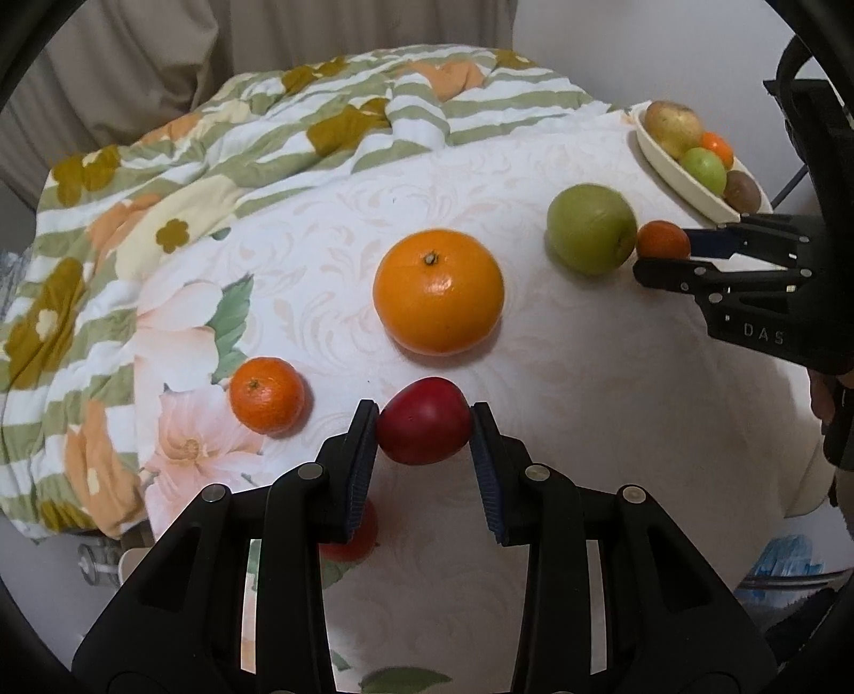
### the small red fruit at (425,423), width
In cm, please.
Approximately 3.4 centimetres

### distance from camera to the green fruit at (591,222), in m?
Approximately 0.148 metres

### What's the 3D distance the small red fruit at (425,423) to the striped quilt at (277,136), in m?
Approximately 0.675 metres

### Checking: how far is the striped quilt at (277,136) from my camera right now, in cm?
Approximately 54.0 centimetres

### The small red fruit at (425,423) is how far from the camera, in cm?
Approximately 10.5 centimetres

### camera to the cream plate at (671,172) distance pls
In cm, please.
Approximately 20.9 centimetres

